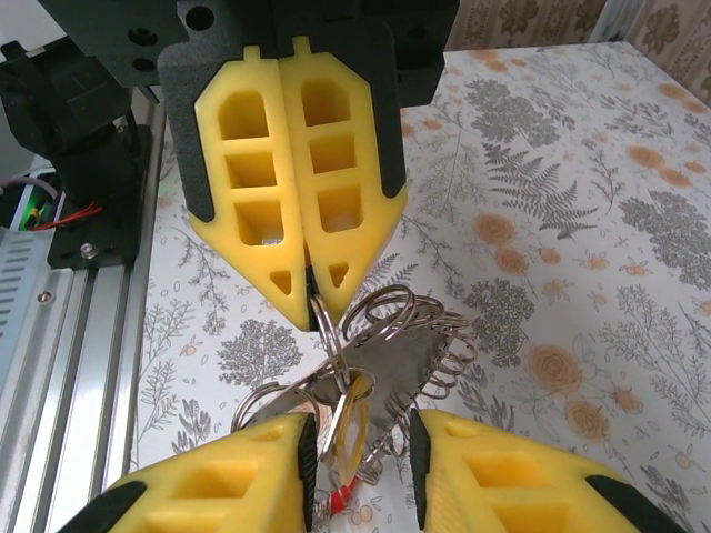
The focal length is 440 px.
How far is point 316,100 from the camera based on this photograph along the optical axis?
0.10 meters

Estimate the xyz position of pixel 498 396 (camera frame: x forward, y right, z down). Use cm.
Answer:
(31.8, 10.3, 9.6)

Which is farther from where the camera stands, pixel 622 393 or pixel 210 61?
pixel 622 393

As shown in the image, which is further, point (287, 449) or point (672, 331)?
point (672, 331)

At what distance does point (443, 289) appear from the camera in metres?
0.38

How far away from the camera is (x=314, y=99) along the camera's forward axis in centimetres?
10.0

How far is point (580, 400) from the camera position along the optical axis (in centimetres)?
31.8

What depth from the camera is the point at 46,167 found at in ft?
1.49

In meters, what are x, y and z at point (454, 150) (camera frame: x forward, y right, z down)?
(0.498, 0.111, -0.133)

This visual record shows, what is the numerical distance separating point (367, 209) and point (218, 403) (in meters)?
0.26

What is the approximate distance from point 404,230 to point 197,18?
0.33 metres

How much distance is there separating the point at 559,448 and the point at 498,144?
34.2 cm

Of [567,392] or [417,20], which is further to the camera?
[567,392]

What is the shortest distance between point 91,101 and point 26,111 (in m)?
0.04

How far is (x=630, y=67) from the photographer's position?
0.64 metres

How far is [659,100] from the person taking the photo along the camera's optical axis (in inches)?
23.07

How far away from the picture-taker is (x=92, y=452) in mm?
284
